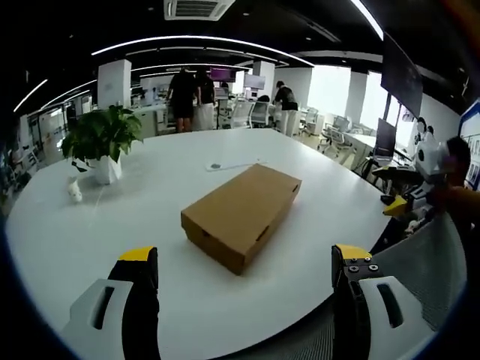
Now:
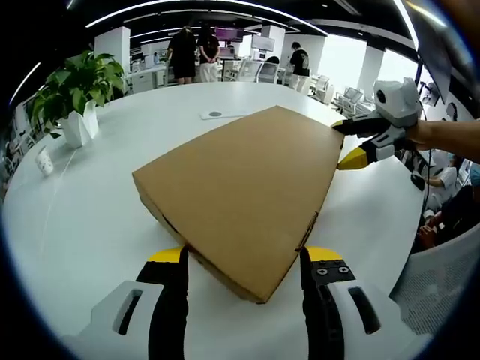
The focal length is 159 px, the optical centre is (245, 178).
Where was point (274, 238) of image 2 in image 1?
[245, 235]
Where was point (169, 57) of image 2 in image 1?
[169, 96]
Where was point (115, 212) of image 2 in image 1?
[155, 233]
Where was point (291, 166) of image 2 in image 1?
[256, 206]
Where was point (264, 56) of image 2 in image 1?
[255, 94]
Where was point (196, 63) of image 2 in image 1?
[194, 102]
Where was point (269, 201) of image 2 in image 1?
[244, 222]
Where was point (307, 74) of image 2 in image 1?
[296, 108]
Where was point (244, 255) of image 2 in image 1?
[233, 240]
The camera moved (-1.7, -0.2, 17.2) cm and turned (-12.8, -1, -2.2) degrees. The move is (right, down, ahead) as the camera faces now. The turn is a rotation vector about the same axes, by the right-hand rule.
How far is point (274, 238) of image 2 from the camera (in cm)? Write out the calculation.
Match in image 1: (245, 235)
Lens distortion: small
Without the rotation = (245, 235) rotated by (12.8, 1, 2.2) degrees = (246, 197)
Parallax in y = 197 - 238 = -41 px
Pixels from centre = 197 - 178 = 19 px
Depth = (focal length · move down - pixels from centre · move ahead) / parallax = (159 · (-0.2) - 19 · 17.2) / (-41) = (-31.8 - 326.8) / (-41) = -358.6 / (-41) = 8.7 cm
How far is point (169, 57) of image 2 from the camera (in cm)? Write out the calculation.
Match in image 1: (169, 96)
Lens distortion: too large to triangulate
Depth ≈ 185.7 cm
